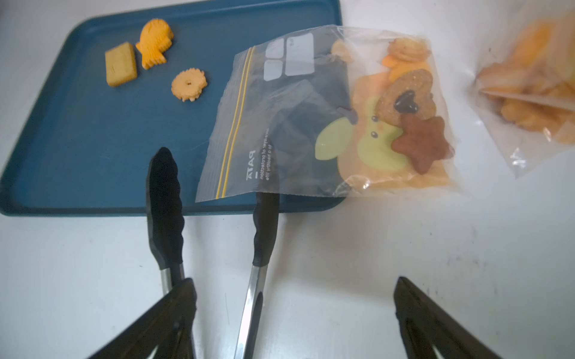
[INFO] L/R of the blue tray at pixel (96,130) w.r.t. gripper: left
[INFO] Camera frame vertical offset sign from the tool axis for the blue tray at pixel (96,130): up
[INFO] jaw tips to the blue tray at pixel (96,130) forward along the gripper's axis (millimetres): 167
